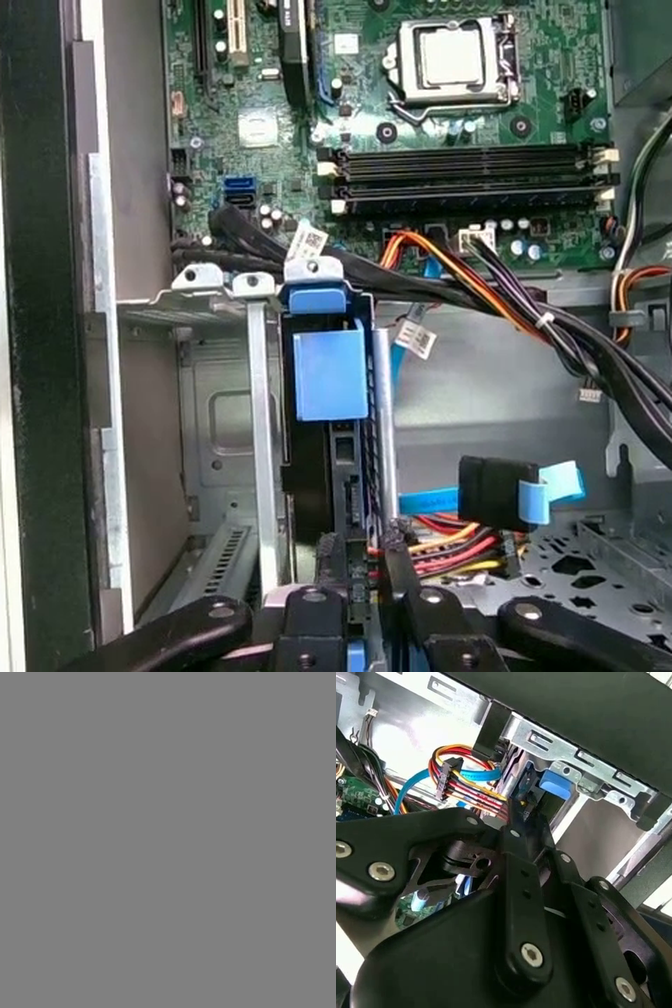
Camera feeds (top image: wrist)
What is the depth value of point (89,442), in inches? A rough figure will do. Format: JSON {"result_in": 6}
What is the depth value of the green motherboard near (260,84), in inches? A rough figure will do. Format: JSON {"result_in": 12}
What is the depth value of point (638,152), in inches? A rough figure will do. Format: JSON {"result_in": 13}
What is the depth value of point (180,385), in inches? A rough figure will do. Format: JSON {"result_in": 12}
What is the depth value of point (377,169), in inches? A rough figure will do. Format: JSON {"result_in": 12}
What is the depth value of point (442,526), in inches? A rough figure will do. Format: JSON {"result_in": 8}
